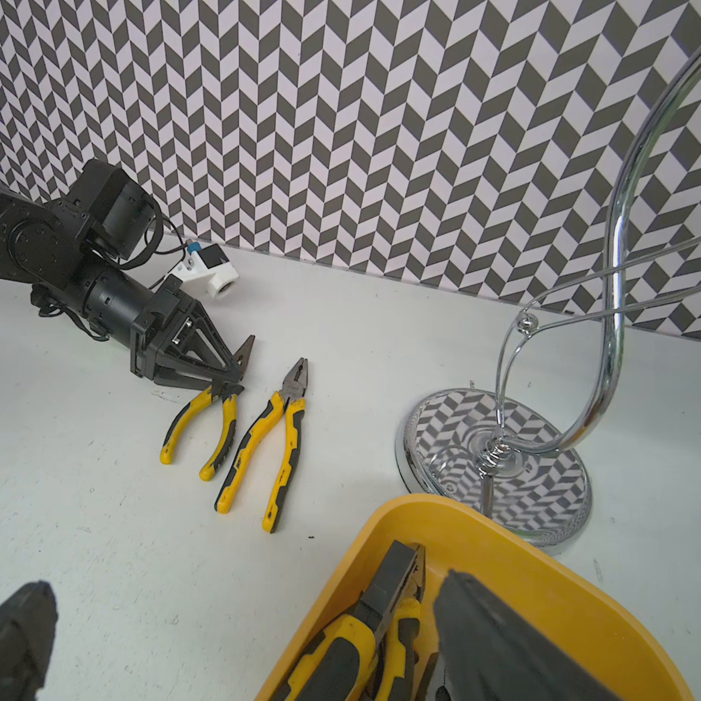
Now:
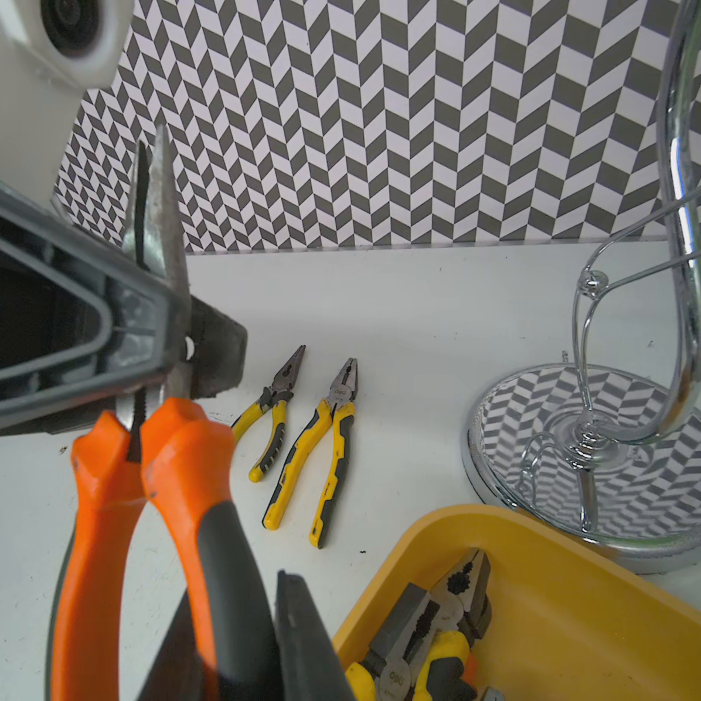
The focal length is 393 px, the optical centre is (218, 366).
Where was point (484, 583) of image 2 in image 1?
[423, 563]
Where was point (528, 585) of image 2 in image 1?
[455, 565]
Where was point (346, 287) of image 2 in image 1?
[292, 294]
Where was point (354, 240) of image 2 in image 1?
[300, 252]
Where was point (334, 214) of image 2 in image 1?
[287, 224]
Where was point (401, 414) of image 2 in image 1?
[342, 414]
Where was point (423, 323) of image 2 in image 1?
[359, 338]
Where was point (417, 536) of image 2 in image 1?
[383, 518]
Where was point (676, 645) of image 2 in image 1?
[567, 608]
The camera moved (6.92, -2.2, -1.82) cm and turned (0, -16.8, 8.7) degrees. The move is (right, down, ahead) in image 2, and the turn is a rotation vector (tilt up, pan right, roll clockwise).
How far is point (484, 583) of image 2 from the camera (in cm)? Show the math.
Match in image 1: (423, 563)
Lens distortion: small, but non-square pixels can throw off triangulation
Estimated depth ≈ 22.8 cm
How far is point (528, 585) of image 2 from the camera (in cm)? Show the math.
Match in image 1: (455, 565)
Lens distortion: small, but non-square pixels can throw off triangulation
Estimated depth ≈ 22.3 cm
